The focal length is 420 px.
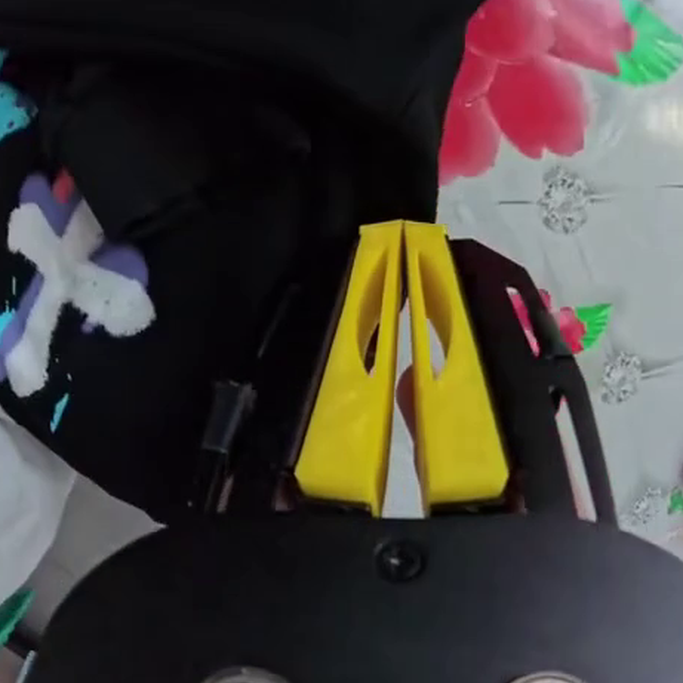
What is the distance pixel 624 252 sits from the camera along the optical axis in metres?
0.226

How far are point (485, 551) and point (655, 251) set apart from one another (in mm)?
273

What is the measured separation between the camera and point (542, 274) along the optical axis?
229 mm

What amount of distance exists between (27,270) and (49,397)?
8.3cm

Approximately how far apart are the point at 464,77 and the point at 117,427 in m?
0.301

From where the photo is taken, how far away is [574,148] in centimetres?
20.7

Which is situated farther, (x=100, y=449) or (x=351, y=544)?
(x=100, y=449)

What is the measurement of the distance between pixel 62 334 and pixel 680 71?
457mm

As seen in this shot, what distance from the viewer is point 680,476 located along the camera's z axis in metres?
0.281

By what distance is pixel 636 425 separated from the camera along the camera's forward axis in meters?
0.263

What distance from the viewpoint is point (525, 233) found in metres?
0.222

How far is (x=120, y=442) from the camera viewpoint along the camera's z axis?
0.252 m

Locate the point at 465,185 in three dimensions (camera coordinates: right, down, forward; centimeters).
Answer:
(7.0, -8.6, 21.4)

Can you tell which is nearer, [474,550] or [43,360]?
[474,550]

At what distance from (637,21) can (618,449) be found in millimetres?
315

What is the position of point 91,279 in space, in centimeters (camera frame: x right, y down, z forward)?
(-14.6, -2.9, 21.9)

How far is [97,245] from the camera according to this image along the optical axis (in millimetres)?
212

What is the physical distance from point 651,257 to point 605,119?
0.324ft

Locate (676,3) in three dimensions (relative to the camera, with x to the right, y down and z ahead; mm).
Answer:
(253, -239, 173)

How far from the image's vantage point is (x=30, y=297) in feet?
0.723
